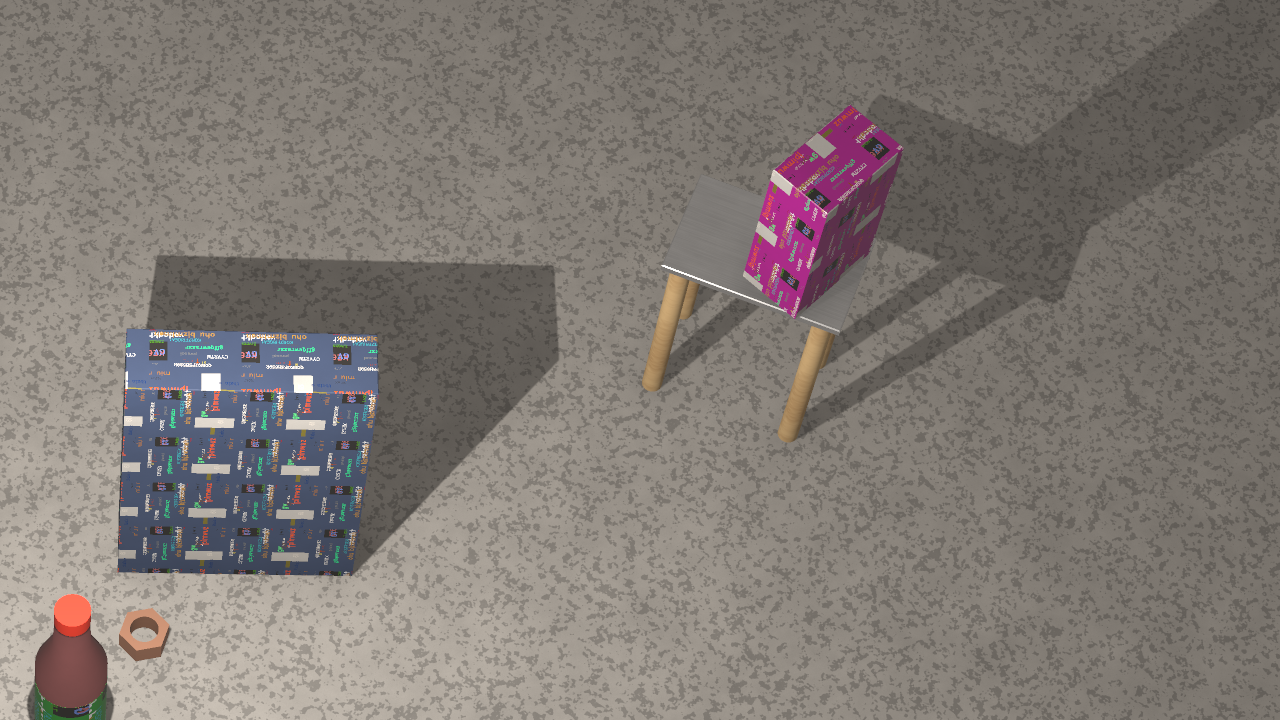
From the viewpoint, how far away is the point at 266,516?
3353 millimetres

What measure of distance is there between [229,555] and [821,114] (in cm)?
78.3

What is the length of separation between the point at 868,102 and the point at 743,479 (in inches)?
18.12

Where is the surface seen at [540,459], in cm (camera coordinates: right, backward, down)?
(-9.1, -354.4, 9.1)

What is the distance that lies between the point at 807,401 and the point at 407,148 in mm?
480

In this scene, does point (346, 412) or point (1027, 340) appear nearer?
point (346, 412)

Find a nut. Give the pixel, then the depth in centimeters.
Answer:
(144, 621), 338.9 centimeters

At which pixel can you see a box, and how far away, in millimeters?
[244,451], 3257 millimeters

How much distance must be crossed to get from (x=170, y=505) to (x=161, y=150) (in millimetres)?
473

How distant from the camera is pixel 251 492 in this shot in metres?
3.317

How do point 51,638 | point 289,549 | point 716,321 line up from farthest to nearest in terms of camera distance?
point 716,321 → point 289,549 → point 51,638

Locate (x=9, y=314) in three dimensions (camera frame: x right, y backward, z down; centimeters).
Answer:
(-57.9, -355.0, -4.2)

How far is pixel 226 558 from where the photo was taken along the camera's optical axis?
3413 mm

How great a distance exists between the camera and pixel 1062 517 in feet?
11.768

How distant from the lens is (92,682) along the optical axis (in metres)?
3.203

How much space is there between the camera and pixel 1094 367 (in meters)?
3.681

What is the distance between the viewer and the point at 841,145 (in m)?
3.317

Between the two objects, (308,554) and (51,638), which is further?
(308,554)

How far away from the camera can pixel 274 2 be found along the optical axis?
377.9 centimetres
